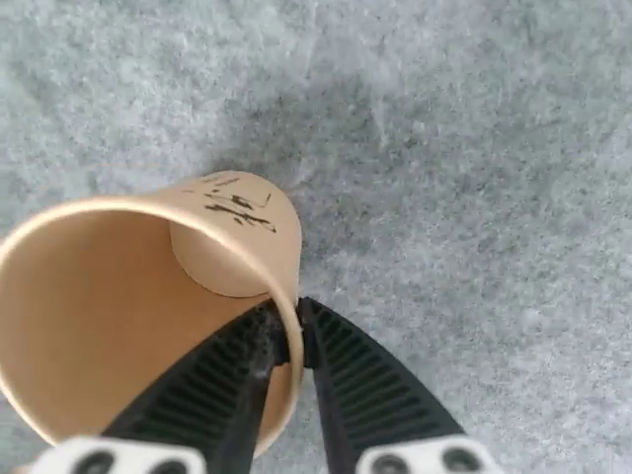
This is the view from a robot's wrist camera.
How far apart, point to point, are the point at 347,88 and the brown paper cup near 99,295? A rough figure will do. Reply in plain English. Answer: They're about 116mm apart.
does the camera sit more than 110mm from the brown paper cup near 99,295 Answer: yes
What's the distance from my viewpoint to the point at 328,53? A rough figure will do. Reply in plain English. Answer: 168mm from the camera.
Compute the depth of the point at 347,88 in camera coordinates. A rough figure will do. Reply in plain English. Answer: Looks like 172mm.
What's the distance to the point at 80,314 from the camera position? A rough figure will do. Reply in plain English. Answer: 141mm.
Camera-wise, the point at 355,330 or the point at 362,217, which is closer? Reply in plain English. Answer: The point at 355,330 is in front.
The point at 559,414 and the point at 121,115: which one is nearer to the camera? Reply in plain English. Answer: The point at 121,115, I think.
